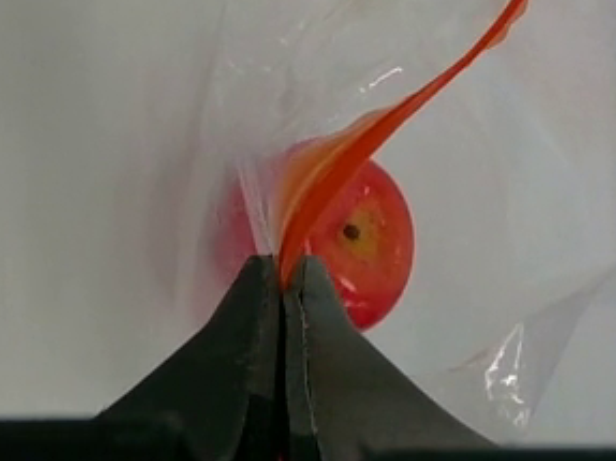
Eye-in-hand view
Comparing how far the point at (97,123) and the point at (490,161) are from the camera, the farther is the point at (490,161).
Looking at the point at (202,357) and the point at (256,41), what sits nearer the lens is the point at (202,357).
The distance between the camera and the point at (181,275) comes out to 340 millimetres.
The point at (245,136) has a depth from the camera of 367 millimetres.
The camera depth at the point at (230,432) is 75 millimetres.
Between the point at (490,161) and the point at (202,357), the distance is 457 millimetres.
